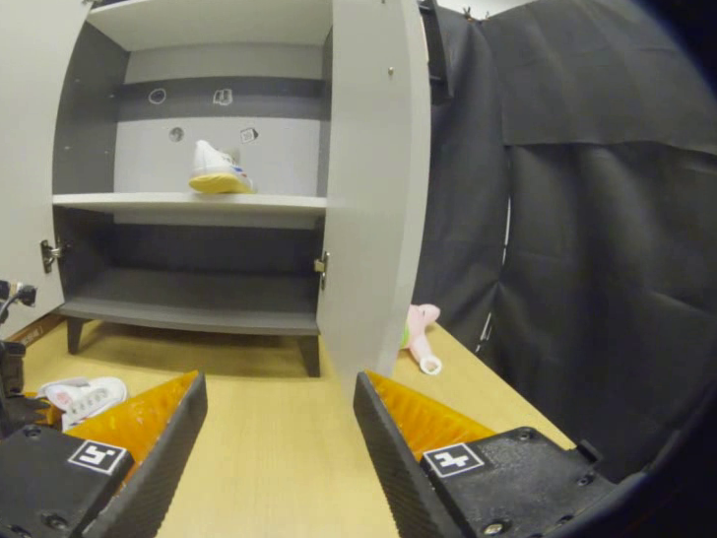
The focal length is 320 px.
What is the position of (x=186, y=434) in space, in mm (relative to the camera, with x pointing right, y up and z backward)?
(-63, -77, -96)

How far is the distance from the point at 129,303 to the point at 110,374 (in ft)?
0.479

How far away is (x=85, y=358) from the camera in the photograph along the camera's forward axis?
0.381m

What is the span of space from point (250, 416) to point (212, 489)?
0.501ft

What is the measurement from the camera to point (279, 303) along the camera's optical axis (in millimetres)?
537

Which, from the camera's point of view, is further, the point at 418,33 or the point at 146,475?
the point at 418,33

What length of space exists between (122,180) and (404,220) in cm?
69.8

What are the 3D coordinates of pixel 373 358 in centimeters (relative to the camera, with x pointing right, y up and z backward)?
(1.5, -7.9, -24.1)

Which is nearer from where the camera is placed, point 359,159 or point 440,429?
point 440,429

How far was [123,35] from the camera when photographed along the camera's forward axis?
351 millimetres

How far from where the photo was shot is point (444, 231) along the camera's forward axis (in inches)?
40.80

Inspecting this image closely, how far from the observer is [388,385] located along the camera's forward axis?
0.134m

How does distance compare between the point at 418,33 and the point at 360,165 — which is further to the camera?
the point at 360,165

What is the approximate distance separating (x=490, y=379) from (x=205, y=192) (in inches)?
24.82

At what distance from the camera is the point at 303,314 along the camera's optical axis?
1.657ft

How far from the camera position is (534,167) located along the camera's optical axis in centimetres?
89.9

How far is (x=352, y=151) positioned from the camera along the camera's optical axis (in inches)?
12.43

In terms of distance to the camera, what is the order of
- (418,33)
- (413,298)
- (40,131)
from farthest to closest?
(413,298), (40,131), (418,33)

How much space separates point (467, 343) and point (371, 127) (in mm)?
1162

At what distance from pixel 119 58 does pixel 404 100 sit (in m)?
0.731

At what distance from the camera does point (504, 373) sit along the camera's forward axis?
1085 millimetres

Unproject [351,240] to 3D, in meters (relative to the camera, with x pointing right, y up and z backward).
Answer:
(-0.007, 0.032, -0.324)

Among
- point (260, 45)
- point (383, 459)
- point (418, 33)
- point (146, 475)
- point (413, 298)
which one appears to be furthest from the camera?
point (413, 298)
